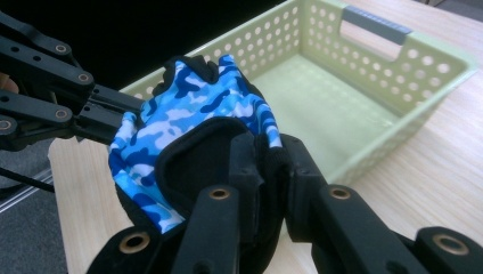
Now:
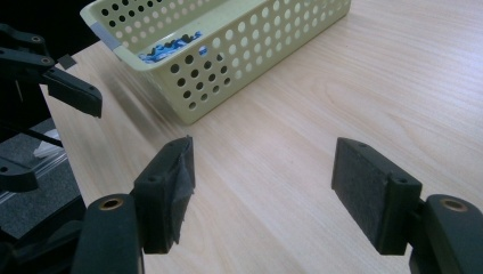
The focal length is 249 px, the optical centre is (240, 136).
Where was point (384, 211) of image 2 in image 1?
on the gripper
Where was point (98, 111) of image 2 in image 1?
moved
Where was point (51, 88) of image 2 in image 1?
moved
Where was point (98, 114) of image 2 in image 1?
moved
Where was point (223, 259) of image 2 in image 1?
out of view
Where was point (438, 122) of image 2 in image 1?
out of view
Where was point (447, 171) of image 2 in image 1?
out of view
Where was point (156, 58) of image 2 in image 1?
hidden
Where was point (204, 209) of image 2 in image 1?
out of view
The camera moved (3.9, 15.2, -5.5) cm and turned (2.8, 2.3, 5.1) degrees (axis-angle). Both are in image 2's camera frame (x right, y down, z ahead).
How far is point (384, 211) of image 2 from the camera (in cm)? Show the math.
Match in image 1: it moves with the camera, so can't triangulate
Depth ≈ 7.1 cm
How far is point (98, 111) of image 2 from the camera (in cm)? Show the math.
Match in image 1: it moved, so can't triangulate
Depth ≈ 18.7 cm
